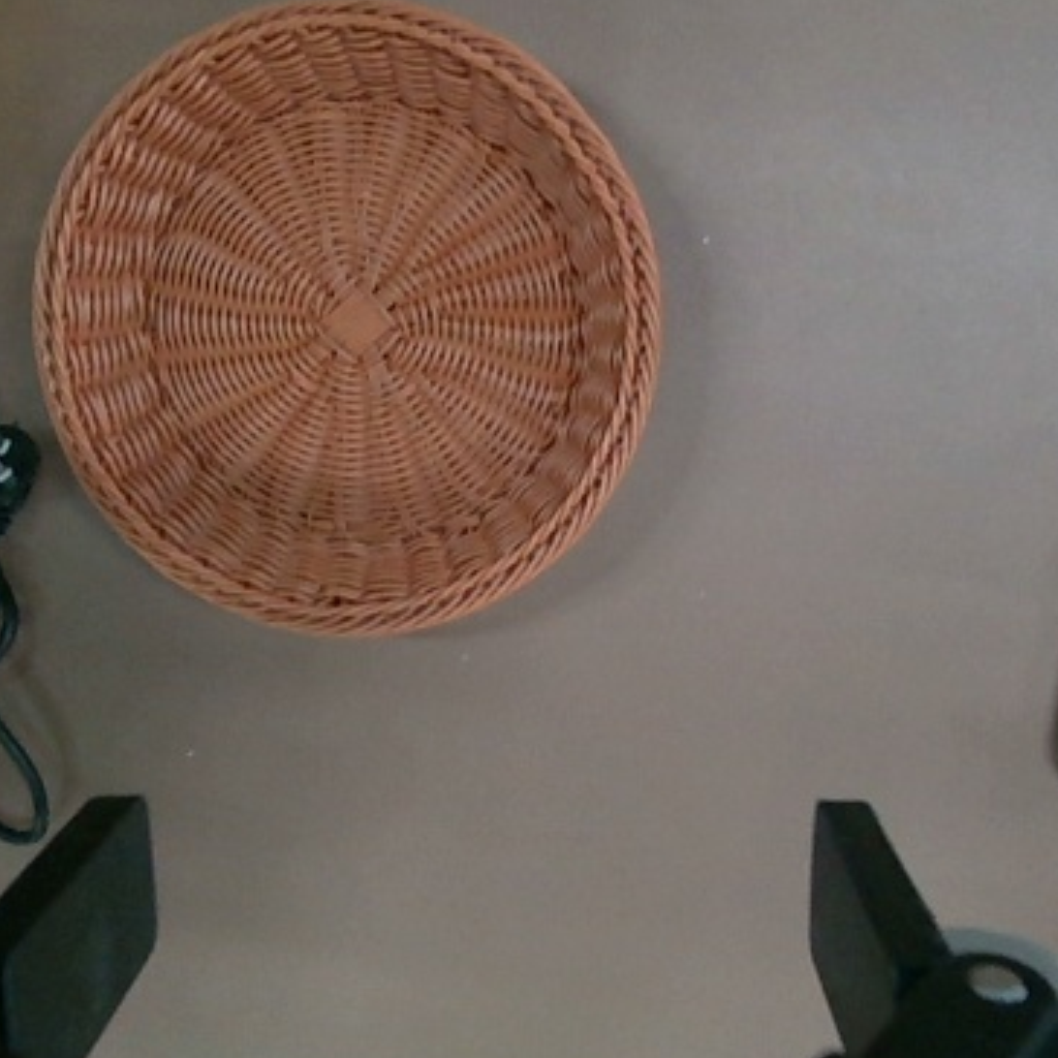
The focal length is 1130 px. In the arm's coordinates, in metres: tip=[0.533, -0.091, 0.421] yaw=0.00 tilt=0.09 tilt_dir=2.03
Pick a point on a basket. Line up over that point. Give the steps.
Basket: pixel (350, 260)
Spot straight below the gripper: (575, 500)
Error right in the image ≈ -0.111 m
Error up in the image ≈ 0.116 m
Image right, in the arm's axes = (cos(yaw), sin(yaw)) = (cos(0.00), sin(0.00)) = (1.000, 0.000)
Image up, in the arm's axes = (-sin(yaw), cos(yaw)) = (0.000, 1.000)
Move = error right × image right + error up × image up = -0.111 × (1.000, 0.000) + 0.116 × (0.000, 1.000) = (-0.111, 0.116) m
New position = tip + move = (0.533, -0.091) + (-0.111, 0.116) = (0.422, 0.025) m
Distance to move = √((-0.111)² + 0.116²) = 0.161 m
Lined up before moving (within 0.02 m)? 0.161 ≥ 0.02, so no
